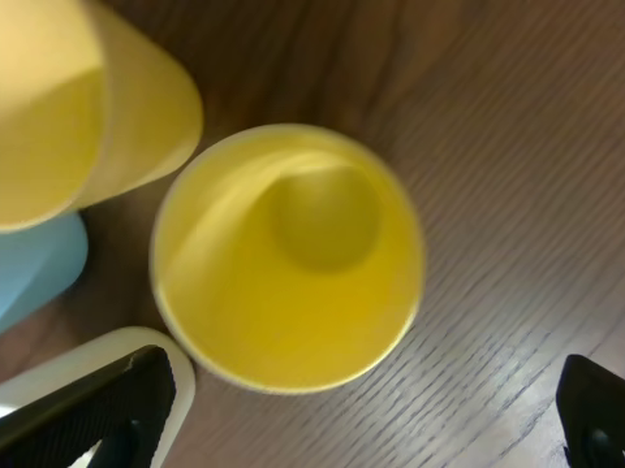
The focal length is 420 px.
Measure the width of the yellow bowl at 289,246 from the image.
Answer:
Probably around 3.0 inches.
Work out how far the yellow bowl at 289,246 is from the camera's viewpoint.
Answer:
Around 7.9 inches.
